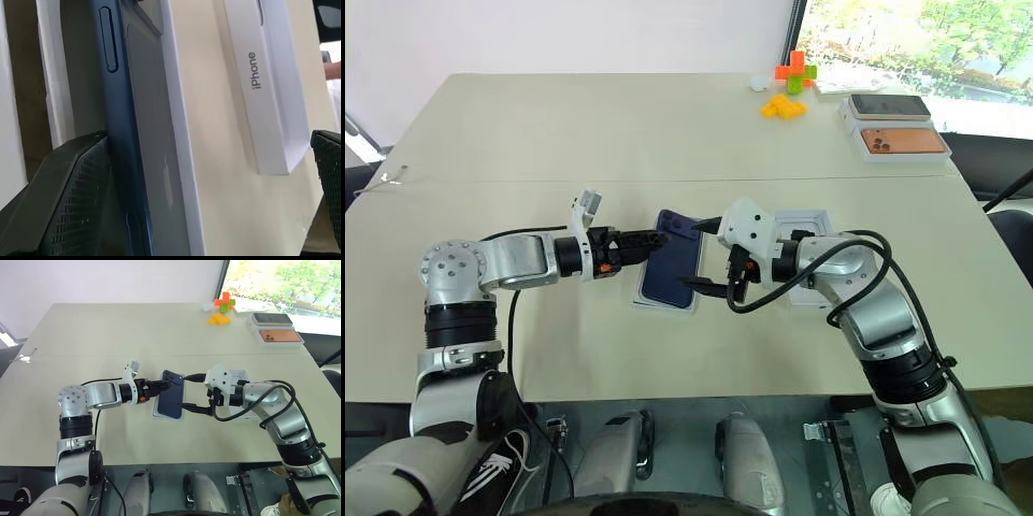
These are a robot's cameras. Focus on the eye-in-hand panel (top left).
the lid at column 266, row 74 z-depth ... 11.3 inches
the spot at pixel column 322, row 109 compared to the spot at pixel column 11, row 178, nearer ... The spot at pixel column 11, row 178
range to the spot at pixel column 122, row 74 ... 3.8 inches
